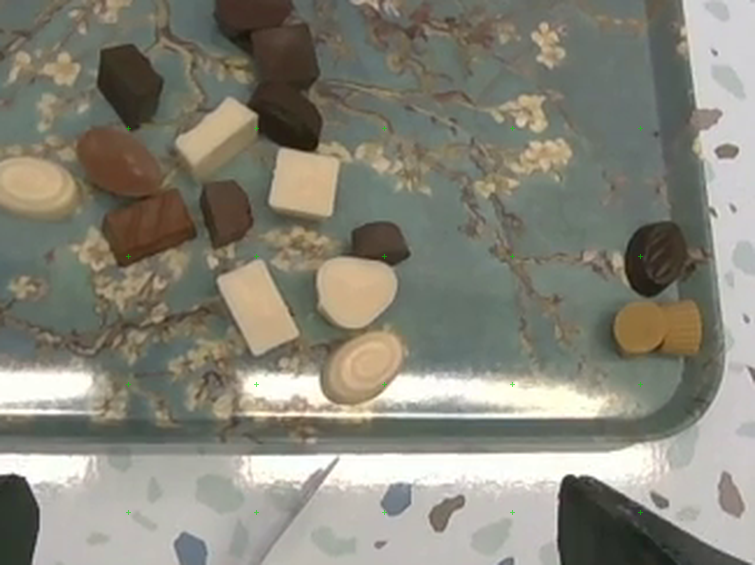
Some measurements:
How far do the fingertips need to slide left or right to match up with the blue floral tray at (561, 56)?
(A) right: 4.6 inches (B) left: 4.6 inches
A
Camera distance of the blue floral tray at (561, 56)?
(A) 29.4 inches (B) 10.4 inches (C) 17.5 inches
C
